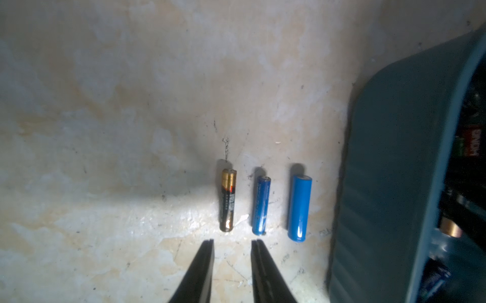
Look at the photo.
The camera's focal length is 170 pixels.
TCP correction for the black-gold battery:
Left 0.007 meters / up 0.004 meters
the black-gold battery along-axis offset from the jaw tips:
0.031 meters
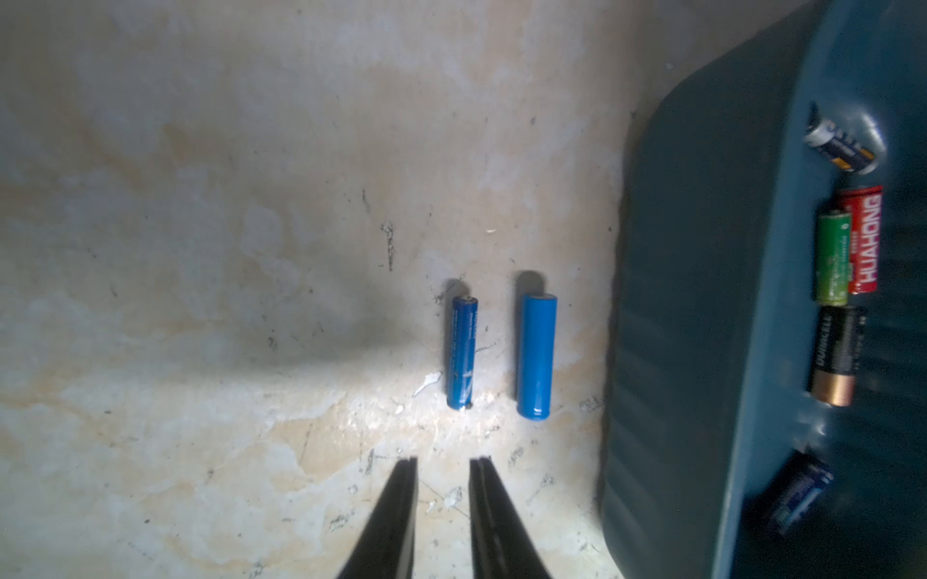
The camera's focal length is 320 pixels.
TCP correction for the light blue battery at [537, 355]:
Right 0.033 meters / up 0.008 meters
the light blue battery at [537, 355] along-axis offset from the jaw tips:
0.042 meters
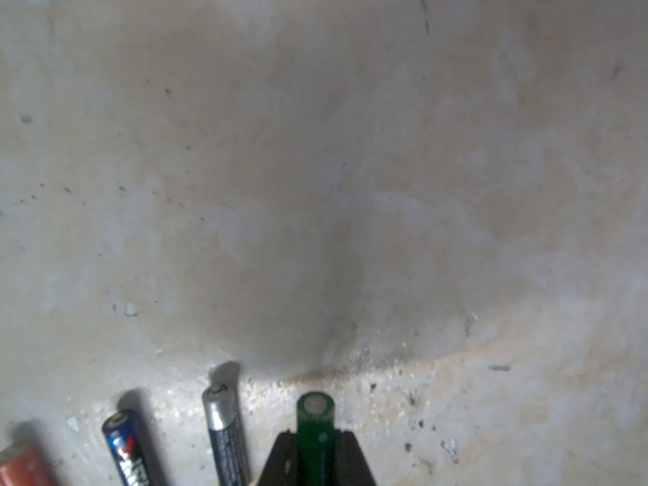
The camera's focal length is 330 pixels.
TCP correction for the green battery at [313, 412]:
Left 0.001 meters / up 0.021 meters
